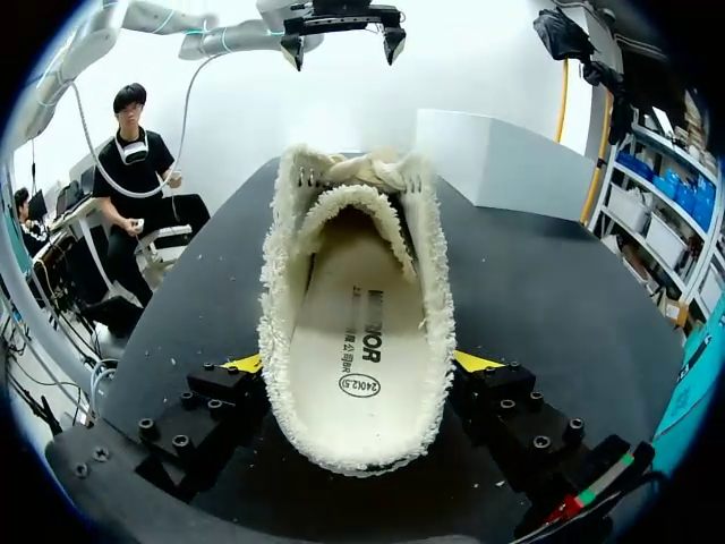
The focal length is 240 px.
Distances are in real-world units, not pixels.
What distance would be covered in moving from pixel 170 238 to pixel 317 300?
2041 mm

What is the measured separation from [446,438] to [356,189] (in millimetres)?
130

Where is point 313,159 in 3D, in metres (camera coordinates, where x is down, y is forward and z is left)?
(-0.062, 0.123, 0.028)

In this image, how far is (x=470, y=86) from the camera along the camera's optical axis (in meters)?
1.062

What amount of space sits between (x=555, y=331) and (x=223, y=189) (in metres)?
1.683

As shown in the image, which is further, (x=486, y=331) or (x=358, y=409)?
(x=486, y=331)

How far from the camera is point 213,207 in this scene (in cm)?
137.0

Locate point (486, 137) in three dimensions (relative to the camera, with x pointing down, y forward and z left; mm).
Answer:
(-184, 266, -171)

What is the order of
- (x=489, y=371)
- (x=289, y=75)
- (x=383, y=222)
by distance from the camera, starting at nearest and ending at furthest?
(x=489, y=371)
(x=383, y=222)
(x=289, y=75)

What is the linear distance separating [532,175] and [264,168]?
54.3 centimetres

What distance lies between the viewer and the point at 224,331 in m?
0.136

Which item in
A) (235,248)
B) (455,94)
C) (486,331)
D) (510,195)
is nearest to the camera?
(486,331)

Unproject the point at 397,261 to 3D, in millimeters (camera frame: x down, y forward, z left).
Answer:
(-5, 141, -20)

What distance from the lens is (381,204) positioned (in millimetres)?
114

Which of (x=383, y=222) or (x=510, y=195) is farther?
(x=510, y=195)

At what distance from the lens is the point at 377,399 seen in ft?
0.279

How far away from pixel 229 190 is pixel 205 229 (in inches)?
53.01

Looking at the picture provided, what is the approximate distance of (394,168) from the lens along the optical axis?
0.502ft

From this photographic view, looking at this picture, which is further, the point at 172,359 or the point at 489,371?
the point at 172,359

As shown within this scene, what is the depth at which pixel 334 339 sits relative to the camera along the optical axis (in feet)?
0.357

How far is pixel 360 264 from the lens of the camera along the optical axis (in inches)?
5.60

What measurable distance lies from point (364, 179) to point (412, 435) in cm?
15.8

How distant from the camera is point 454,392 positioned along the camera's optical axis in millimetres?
87
